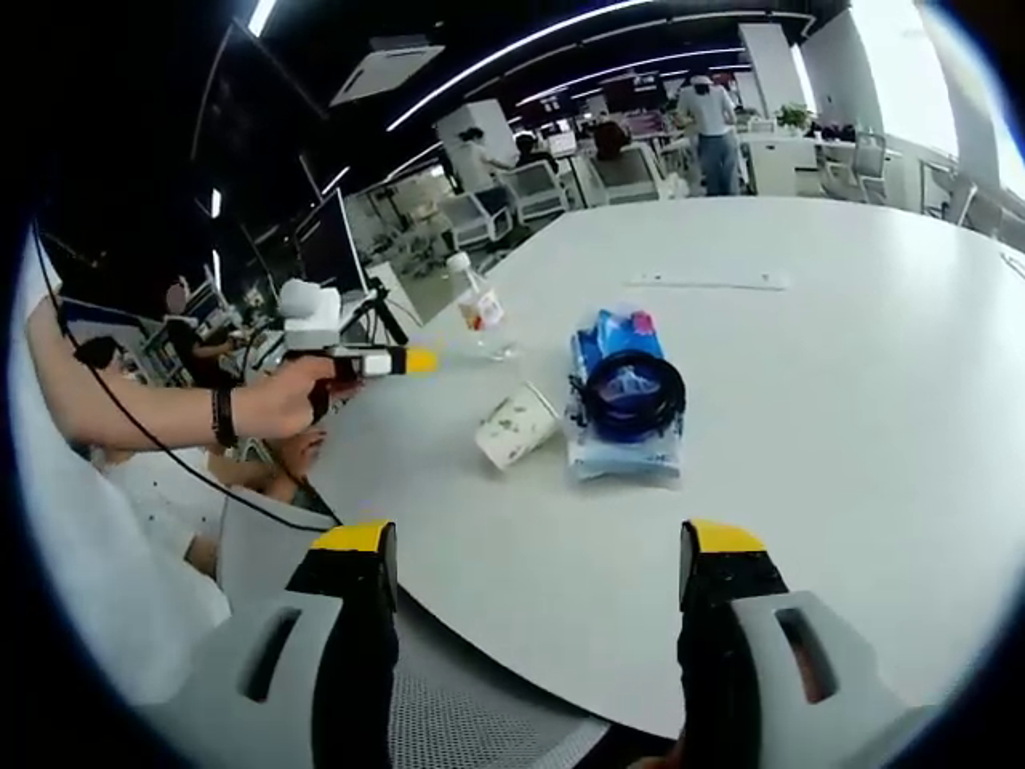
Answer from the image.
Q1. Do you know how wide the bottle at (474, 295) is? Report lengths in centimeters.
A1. approx. 5.8 centimeters

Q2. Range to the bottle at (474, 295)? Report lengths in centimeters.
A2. approx. 46.3 centimeters

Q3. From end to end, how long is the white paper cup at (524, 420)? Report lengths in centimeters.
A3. approx. 8.0 centimeters

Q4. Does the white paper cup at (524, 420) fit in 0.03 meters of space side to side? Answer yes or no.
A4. no

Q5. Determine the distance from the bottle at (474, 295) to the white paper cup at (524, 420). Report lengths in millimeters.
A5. approx. 216 millimeters

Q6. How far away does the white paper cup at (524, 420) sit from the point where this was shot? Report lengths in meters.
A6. approx. 0.331 meters

